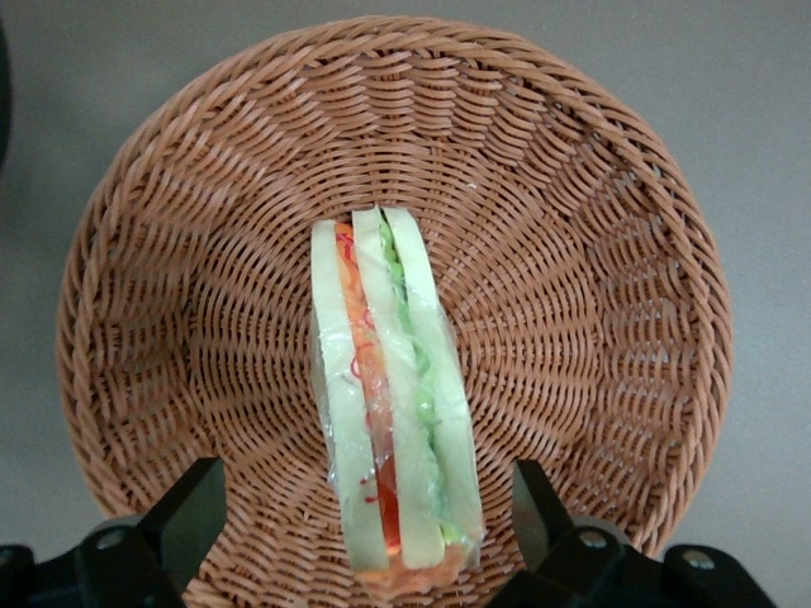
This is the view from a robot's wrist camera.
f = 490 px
Input: Is the round reddish-brown wicker basket at pixel (596, 253) located right of the jaws in this frame? Write 1 for yes and 0 for no.
Output: 1
Input: Picture-wise, does getting the round reddish-brown wicker basket at pixel (596, 253) to the sandwich at pixel (389, 418) require moving it down or up?
Output: Down
Input: Depth from the camera, the sandwich at pixel (389, 418) as reference: is the round reddish-brown wicker basket at pixel (596, 253) closer or farther?
Output: Farther
Input: The round reddish-brown wicker basket at pixel (596, 253) is fixed in place; which horizontal direction should the sandwich at pixel (389, 418) be shifted to reach it?
Output: Right
